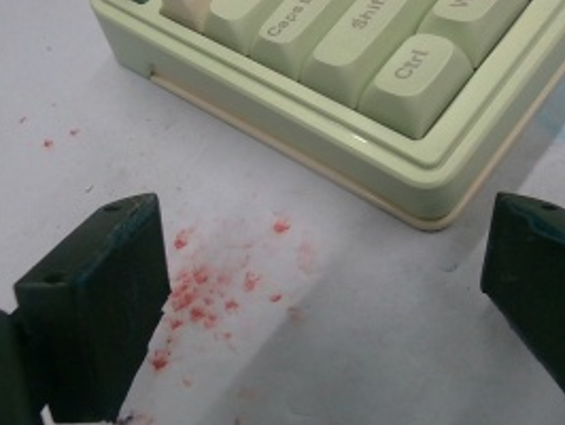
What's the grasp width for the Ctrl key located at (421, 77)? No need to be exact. Roughly 2 cm
